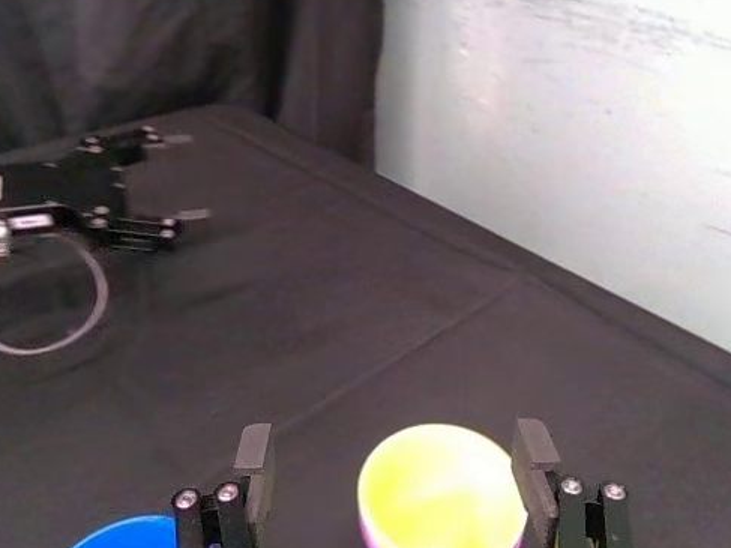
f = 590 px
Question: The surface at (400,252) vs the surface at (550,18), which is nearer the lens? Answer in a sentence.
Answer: Measured from the camera, the closer of the surface at (400,252) and the surface at (550,18) is the surface at (400,252).

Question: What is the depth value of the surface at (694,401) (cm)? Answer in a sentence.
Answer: Looking through the camera, the surface at (694,401) is about 38.9 centimeters away.

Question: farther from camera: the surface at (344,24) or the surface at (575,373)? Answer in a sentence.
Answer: Of the pair the surface at (344,24) and the surface at (575,373), the one farther out is the surface at (344,24).

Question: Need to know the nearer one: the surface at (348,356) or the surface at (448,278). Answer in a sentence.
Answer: In this photo, of the surface at (348,356) and the surface at (448,278), the one closer to the camera is the surface at (348,356).

